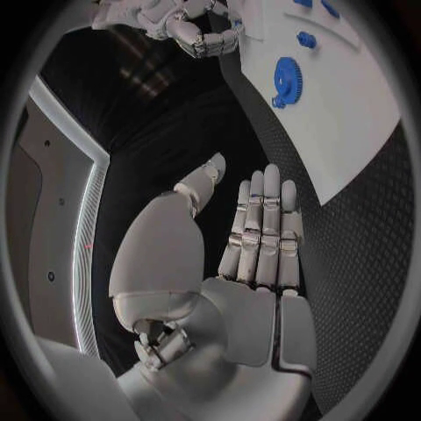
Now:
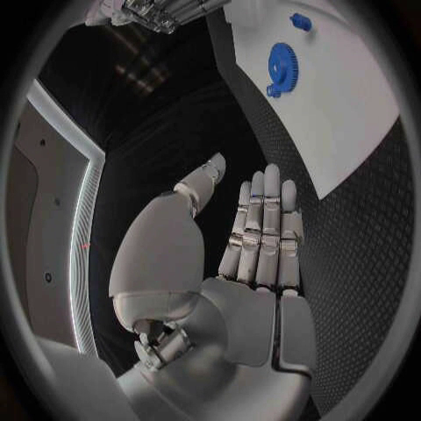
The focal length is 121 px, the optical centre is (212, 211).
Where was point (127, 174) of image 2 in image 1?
[132, 176]
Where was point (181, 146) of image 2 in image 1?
[185, 149]
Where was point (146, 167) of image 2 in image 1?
[151, 169]
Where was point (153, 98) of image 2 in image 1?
[158, 102]
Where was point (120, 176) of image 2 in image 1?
[125, 178]
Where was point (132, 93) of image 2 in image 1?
[138, 96]
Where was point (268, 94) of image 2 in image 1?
[273, 104]
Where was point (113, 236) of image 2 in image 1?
[117, 237]
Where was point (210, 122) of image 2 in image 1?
[214, 126]
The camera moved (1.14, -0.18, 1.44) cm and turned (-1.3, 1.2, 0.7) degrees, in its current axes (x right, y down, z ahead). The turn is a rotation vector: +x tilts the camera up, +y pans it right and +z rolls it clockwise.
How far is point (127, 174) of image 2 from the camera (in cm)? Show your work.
Same point in image 1: (132, 176)
Lens distortion: too large to triangulate
Depth: about 104.1 cm
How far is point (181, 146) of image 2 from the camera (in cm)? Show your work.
Same point in image 1: (185, 149)
Lens distortion: too large to triangulate
Depth: about 94.9 cm
